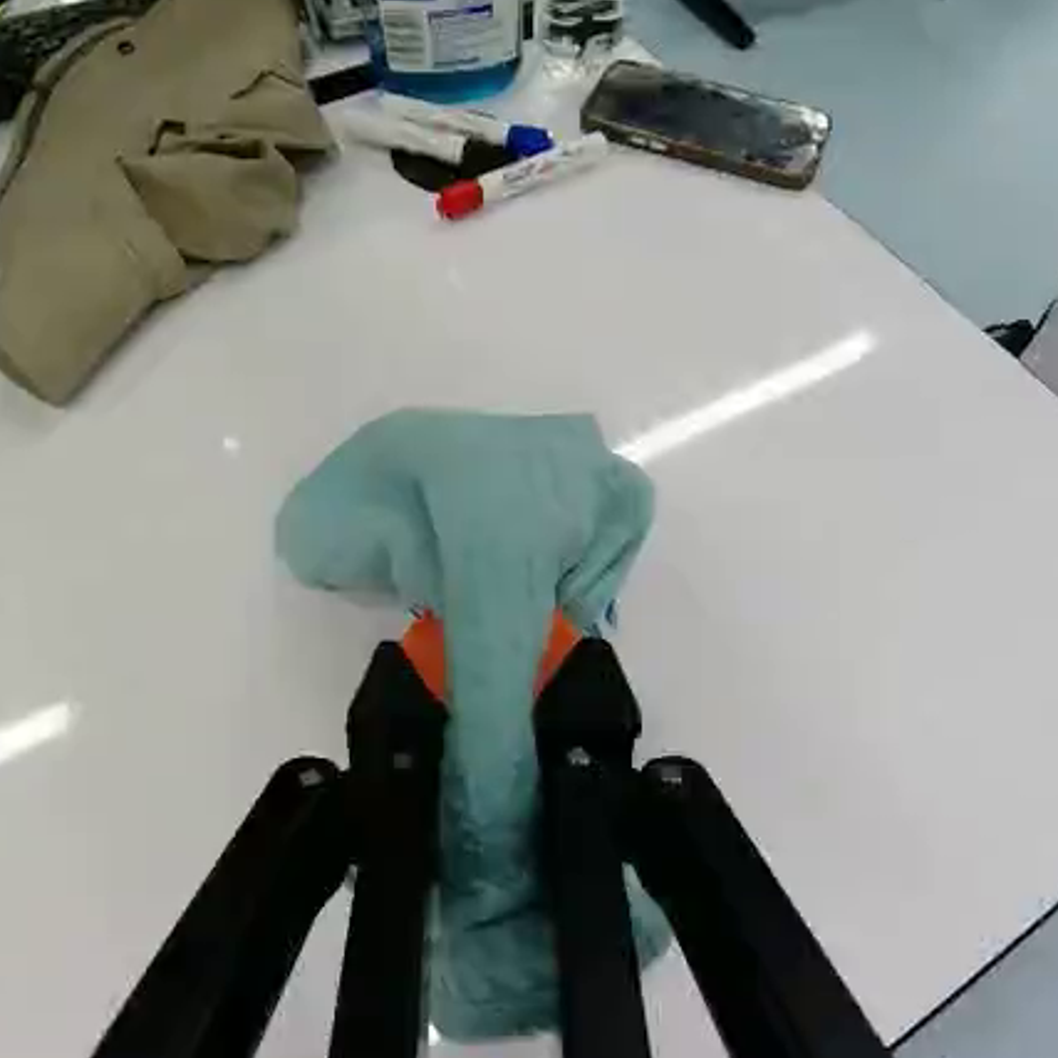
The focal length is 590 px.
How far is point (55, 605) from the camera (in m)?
0.267
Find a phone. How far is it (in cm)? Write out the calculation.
Position in the image: (719, 127)
Edges: (592, 92), (822, 153)
Size in the image = √((822 − 592)² + (153 − 92)²) = 238 px
Actual size ≈ 16.0 cm
Depth = focal length × actual size ÷ size in the image = 590 × 16.0 ÷ 238 = 39.7 cm
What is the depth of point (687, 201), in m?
0.381
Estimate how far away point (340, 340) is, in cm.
33.3
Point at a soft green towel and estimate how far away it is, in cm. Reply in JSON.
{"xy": [481, 519], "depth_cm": 14.0}
